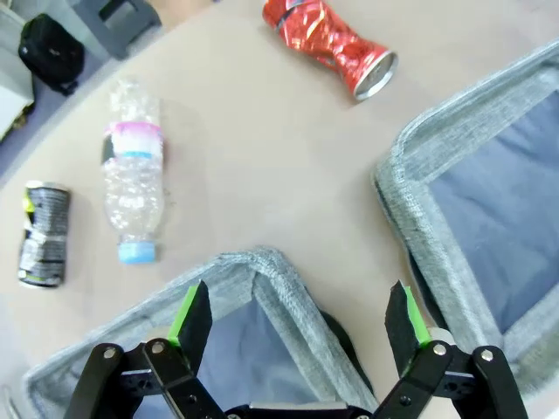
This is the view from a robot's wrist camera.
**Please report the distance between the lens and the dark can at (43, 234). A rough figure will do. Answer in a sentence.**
The picture puts the dark can at (43, 234) at a depth of 26 centimetres.

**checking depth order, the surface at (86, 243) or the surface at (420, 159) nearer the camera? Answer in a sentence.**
The surface at (86, 243) and the surface at (420, 159) differ in depth, and the closer of them is the surface at (420, 159).

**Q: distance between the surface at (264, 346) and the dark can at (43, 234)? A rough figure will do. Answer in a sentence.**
Taking depth into account, the surface at (264, 346) and the dark can at (43, 234) are 25 centimetres apart.

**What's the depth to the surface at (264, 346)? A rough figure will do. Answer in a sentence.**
The surface at (264, 346) has a depth from the camera of 25 centimetres.

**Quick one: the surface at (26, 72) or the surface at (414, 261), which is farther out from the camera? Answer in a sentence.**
As for the surface at (414, 261) and the surface at (26, 72), the farther away is the surface at (26, 72).

